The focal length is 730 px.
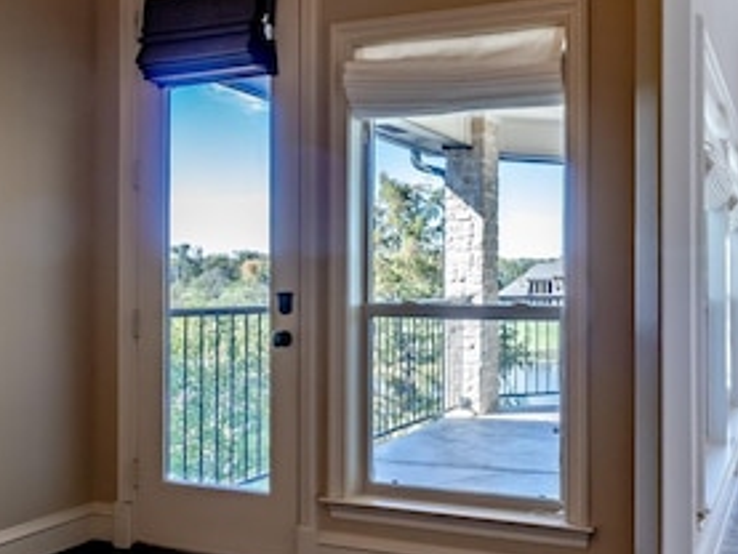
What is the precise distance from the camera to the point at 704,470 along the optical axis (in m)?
3.38

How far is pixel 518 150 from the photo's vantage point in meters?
2.82

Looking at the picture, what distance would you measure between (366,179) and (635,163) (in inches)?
45.1

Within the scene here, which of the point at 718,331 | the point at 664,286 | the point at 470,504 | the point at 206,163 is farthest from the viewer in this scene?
the point at 718,331

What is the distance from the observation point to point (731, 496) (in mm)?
3715

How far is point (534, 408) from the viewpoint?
2836mm

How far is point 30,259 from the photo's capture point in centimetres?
337

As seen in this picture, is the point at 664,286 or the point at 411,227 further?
the point at 411,227

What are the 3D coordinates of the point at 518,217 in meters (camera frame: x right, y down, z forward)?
(0.60, -0.24, 2.80)

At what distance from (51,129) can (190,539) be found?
191cm

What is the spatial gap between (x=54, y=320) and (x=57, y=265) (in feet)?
0.81

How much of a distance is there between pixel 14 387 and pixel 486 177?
2160 millimetres

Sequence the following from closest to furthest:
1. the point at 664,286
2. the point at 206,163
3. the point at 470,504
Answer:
the point at 664,286
the point at 470,504
the point at 206,163

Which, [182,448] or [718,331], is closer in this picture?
[182,448]

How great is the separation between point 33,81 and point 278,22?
1.10 m

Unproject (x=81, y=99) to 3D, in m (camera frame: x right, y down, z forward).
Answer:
(-1.28, -0.81, 3.57)

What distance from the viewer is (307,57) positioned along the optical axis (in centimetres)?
307

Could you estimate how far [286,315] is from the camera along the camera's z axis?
311cm

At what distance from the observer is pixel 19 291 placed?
3328 mm

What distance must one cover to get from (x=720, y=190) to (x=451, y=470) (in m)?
2.45

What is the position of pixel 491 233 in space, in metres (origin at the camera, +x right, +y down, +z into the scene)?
(0.51, -0.18, 2.86)

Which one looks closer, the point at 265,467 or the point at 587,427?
the point at 587,427

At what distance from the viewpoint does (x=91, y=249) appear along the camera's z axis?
11.8ft
